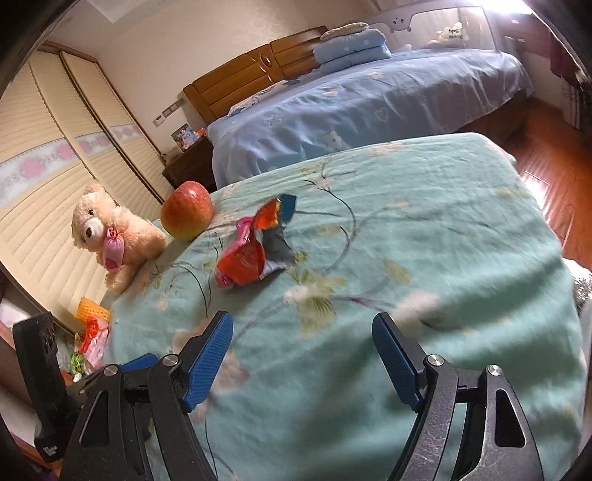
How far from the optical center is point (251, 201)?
31.7 cm

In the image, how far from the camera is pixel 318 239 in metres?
0.205

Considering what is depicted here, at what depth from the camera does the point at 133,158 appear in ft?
4.259

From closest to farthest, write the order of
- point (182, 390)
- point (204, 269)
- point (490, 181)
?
1. point (182, 390)
2. point (490, 181)
3. point (204, 269)

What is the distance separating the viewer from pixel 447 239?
0.464 ft

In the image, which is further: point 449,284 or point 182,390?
point 449,284

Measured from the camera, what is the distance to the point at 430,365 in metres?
0.068

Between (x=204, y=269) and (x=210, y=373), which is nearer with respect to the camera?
(x=210, y=373)

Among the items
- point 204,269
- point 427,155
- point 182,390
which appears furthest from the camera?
point 204,269

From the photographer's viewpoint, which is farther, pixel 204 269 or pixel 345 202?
pixel 204 269

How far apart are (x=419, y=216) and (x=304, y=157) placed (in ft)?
1.015

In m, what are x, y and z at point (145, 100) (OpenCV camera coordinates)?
(-1.609, -1.591, 1.546)

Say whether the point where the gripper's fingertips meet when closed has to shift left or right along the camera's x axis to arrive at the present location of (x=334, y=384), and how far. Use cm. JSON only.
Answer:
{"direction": "right", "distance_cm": 1.9}

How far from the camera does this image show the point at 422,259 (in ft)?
0.470

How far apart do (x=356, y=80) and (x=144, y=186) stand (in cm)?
163.5

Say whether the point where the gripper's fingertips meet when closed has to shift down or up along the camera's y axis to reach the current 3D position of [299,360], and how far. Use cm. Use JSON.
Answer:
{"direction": "down", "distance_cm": 3.3}

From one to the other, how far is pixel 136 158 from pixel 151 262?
1.604 meters

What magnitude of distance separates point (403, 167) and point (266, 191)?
0.187m

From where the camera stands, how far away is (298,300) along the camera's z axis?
0.561 feet

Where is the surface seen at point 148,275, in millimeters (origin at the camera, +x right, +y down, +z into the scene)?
(-277, 38, 346)

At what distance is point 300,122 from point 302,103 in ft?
0.241

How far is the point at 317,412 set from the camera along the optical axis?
11.0 centimetres

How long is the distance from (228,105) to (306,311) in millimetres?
2418

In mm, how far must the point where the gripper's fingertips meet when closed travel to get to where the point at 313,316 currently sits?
29

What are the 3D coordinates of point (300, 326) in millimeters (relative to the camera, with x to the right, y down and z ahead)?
(0, 51, 155)

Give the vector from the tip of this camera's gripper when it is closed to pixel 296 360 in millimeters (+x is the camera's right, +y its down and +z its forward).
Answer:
(-4, 34, 9)

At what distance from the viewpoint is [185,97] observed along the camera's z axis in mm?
1714
